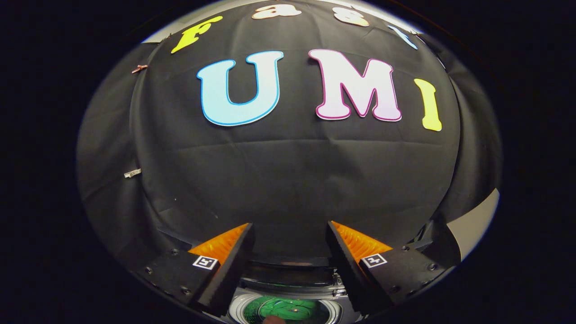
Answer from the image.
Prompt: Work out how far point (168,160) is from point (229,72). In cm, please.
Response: 50.2 centimetres

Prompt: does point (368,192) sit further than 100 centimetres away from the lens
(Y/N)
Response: N

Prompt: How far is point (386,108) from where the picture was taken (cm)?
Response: 41.7 centimetres

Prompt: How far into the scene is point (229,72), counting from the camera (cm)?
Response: 38.1 centimetres

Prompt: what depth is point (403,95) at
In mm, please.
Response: 389 millimetres

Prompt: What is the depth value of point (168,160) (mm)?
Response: 489 millimetres

